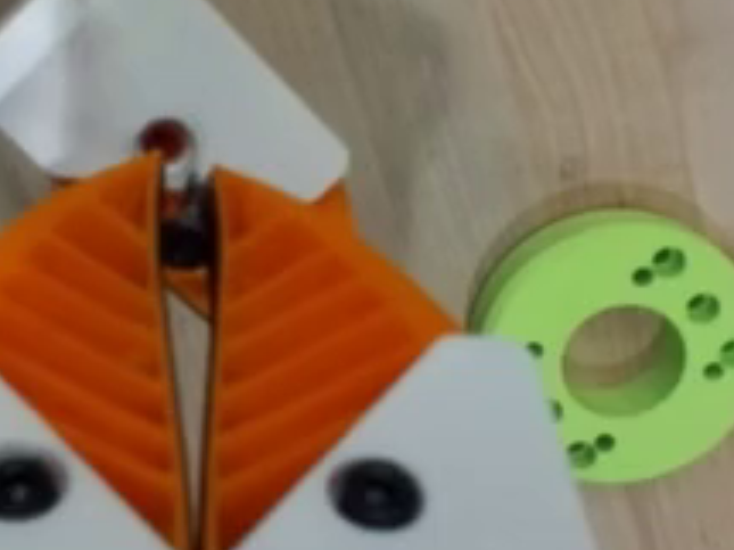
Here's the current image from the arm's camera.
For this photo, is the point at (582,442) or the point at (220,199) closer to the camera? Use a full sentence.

Of the point at (582,442) and the point at (220,199), the shallower in depth is the point at (220,199).

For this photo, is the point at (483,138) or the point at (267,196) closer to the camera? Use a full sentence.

Of the point at (483,138) and the point at (267,196), the shallower in depth is the point at (267,196).

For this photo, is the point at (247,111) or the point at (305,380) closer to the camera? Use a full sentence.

Of the point at (247,111) and the point at (305,380), the shallower in depth is the point at (305,380).

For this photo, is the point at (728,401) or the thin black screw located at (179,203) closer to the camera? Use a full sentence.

Of the point at (728,401) and the thin black screw located at (179,203), the shallower in depth is the thin black screw located at (179,203).

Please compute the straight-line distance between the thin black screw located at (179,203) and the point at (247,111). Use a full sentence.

Measured in 3D, the distance from the thin black screw located at (179,203) to the point at (247,111) is 3.2 cm.

